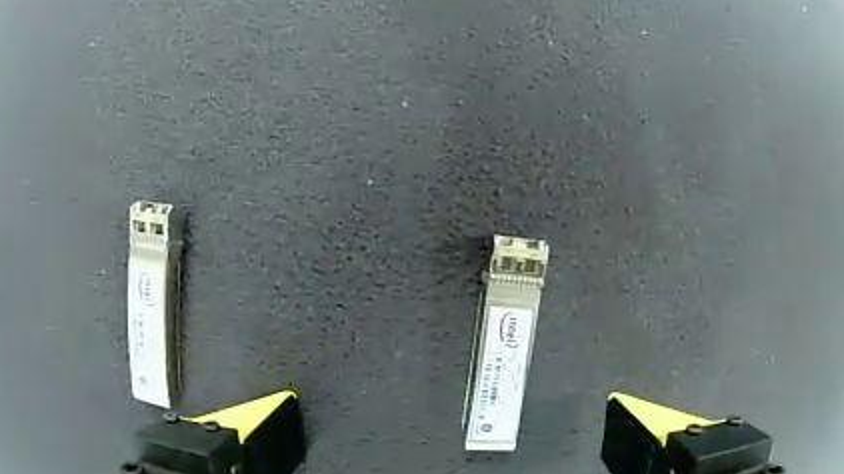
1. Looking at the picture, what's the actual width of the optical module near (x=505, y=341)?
Close to 14 millimeters.
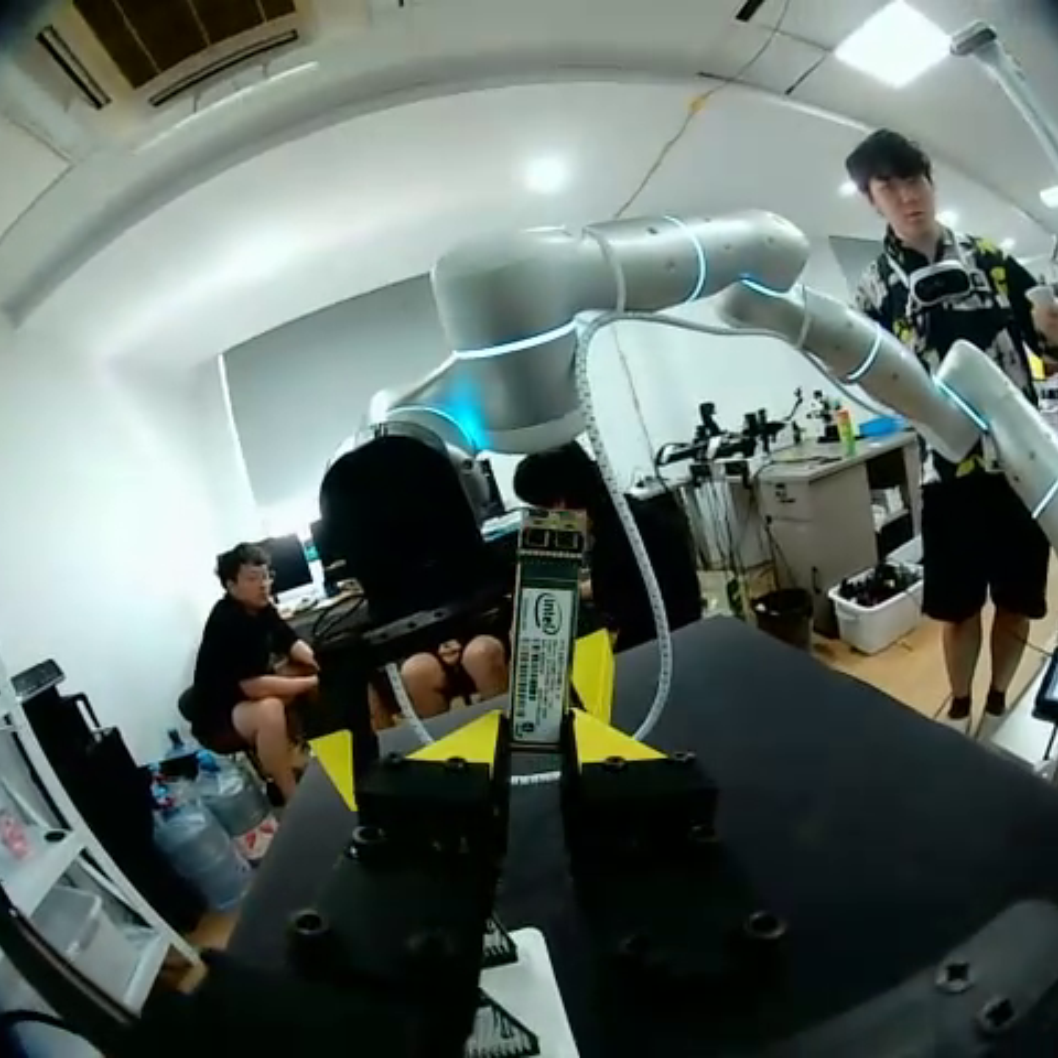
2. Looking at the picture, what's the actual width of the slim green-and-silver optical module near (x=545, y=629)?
Close to 13 millimeters.
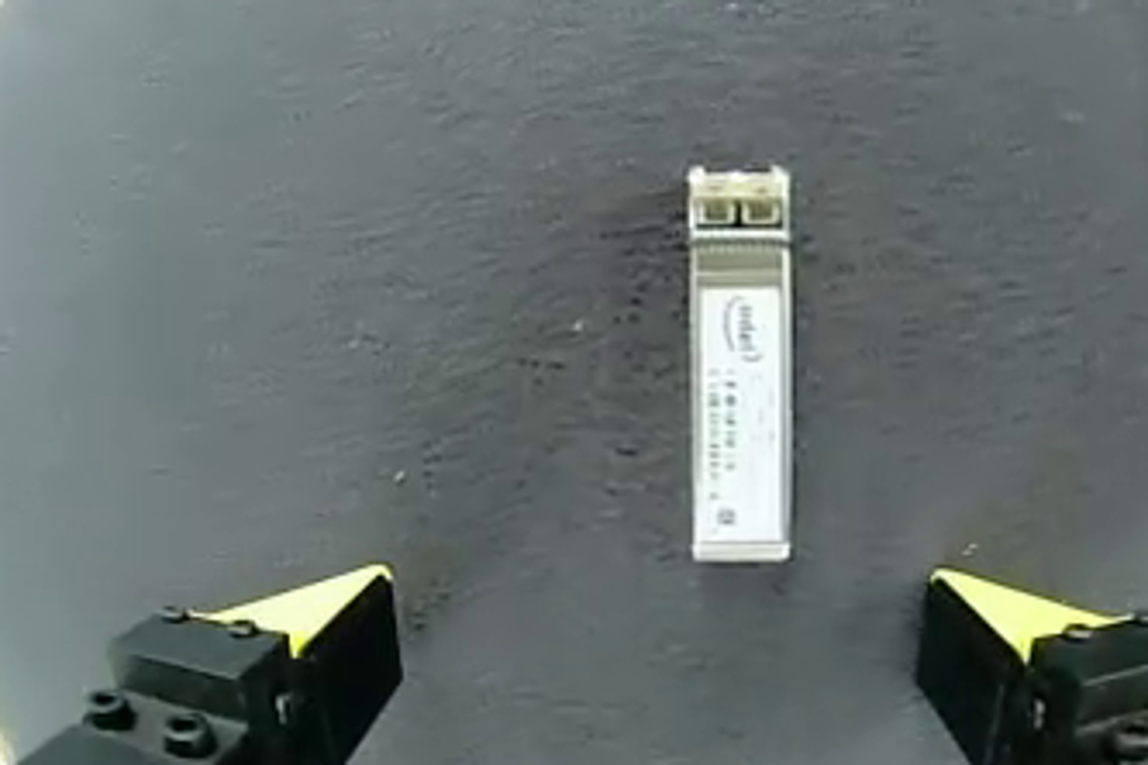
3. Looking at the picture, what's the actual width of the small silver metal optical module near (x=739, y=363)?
Close to 14 millimeters.
